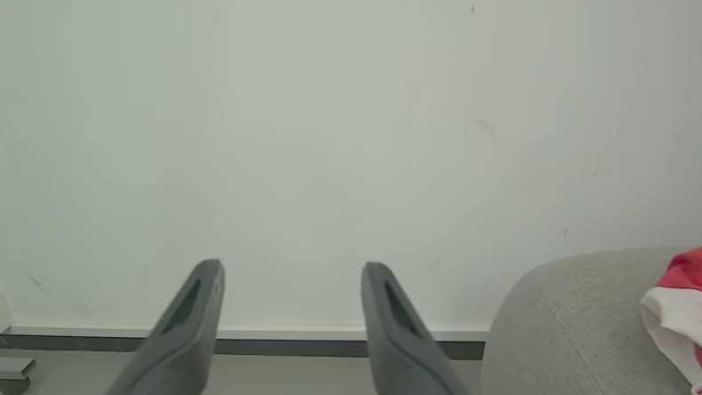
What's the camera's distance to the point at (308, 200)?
About 743 mm
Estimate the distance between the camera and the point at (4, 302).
About 864 mm
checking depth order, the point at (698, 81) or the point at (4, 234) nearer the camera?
The point at (698, 81)
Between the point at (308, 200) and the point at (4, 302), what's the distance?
About 748 mm
